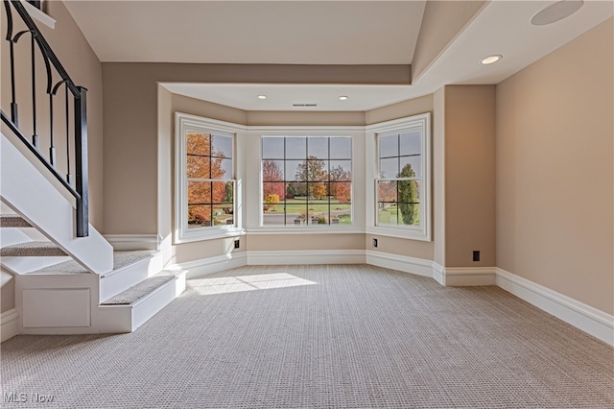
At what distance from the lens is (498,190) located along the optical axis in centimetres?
376

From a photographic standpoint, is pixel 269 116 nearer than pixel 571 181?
No

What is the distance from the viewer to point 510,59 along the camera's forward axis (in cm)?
302

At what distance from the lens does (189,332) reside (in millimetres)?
2572

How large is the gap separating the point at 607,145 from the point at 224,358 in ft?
10.5

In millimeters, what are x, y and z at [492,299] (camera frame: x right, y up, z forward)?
(1938, -987, 3336)

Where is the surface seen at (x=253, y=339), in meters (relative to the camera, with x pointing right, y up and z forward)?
(-0.41, -1.03, 2.45)

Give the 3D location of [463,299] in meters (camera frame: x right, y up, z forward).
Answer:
(1.64, -0.99, 3.35)

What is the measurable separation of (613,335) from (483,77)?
2.65 m

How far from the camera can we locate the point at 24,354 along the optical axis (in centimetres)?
222

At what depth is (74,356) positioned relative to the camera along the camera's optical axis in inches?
86.7

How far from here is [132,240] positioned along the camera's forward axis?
3.66 meters

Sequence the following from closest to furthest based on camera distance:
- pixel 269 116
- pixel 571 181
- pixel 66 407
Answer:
pixel 66 407
pixel 571 181
pixel 269 116

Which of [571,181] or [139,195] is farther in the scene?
[139,195]

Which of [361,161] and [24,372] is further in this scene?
[361,161]

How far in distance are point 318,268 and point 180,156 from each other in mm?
2425

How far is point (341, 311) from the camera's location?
118 inches

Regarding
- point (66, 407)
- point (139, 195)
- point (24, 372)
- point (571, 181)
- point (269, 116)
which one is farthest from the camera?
point (269, 116)

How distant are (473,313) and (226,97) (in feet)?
12.3

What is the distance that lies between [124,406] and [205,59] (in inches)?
135

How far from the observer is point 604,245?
7.98 ft

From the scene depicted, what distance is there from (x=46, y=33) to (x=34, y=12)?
0.63ft

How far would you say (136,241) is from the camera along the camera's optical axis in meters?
3.66
